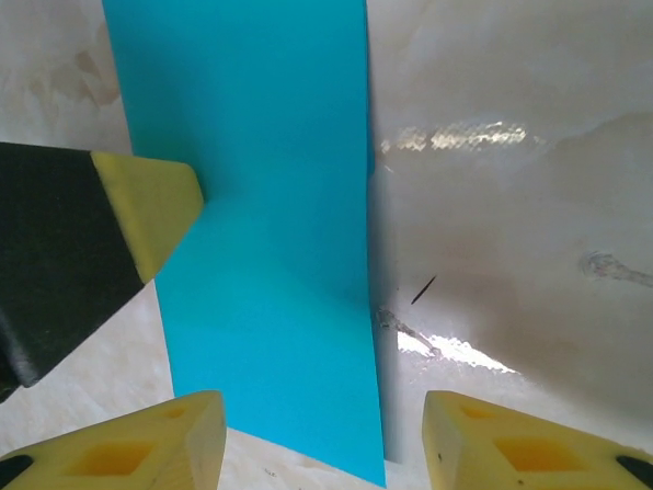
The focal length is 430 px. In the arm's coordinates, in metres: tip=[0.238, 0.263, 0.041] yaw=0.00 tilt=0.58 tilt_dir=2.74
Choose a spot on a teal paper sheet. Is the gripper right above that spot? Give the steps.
Teal paper sheet: at (242, 73)
Spot straight below the gripper: (385, 349)
Gap right in the image ≈ -0.046 m
Gap up in the image ≈ 0.076 m
Image right, in the arm's axes = (cos(yaw), sin(yaw)) = (cos(0.00), sin(0.00)) = (1.000, 0.000)
Image up, in the arm's axes = (-sin(yaw), cos(yaw)) = (0.000, 1.000)
Move = gap right × image right + gap up × image up = -0.046 × (1.000, 0.000) + 0.076 × (0.000, 1.000) = (-0.046, 0.076) m
New position = tip + move = (0.238, 0.263) + (-0.046, 0.076) = (0.192, 0.339) m
Distance to move = √((-0.046)² + 0.076²) = 0.089 m
Lined up (within 0.02 m)? 0.089 ≥ 0.02, so no
